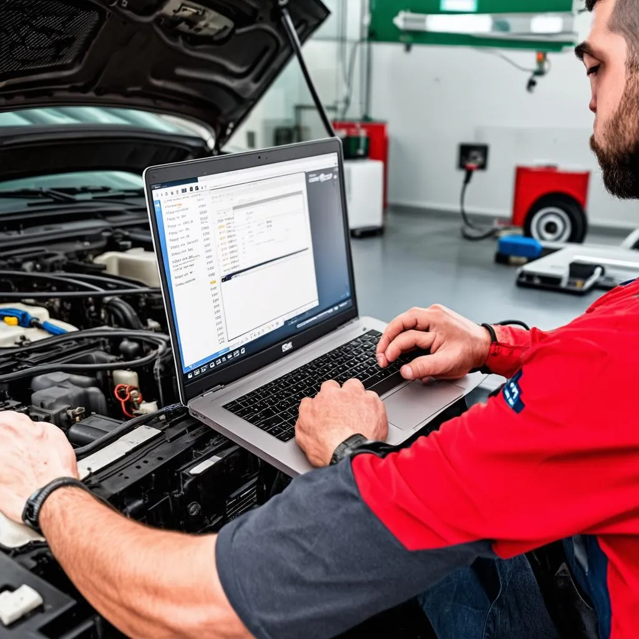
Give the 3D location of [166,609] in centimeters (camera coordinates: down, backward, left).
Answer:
(29, -61, 15)

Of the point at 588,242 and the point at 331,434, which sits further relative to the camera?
the point at 588,242

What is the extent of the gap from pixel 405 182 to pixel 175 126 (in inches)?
146

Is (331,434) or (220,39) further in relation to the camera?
(220,39)

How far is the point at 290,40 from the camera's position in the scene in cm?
176

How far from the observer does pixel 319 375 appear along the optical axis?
3.58 feet

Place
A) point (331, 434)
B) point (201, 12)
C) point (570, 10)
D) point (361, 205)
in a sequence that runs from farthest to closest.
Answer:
point (361, 205), point (570, 10), point (201, 12), point (331, 434)

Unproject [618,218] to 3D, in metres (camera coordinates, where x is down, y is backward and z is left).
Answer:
(-0.77, -4.63, -2.28)

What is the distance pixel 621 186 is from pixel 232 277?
0.58 m

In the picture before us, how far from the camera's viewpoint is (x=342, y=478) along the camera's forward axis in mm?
627

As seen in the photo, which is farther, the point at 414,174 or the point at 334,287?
the point at 414,174

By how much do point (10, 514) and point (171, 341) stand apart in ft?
1.00

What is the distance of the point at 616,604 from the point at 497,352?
0.54 meters

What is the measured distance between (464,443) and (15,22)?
1.32 m

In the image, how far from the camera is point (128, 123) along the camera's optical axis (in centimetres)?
193

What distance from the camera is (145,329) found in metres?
1.34

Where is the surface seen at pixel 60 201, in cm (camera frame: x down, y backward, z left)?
(-35, -181, 77)

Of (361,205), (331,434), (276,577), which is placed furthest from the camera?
(361,205)

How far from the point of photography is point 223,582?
0.60 m

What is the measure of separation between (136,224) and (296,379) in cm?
100

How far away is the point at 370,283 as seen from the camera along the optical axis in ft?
9.77

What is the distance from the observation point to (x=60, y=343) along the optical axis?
1.19 metres

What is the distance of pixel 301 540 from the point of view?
0.60 metres
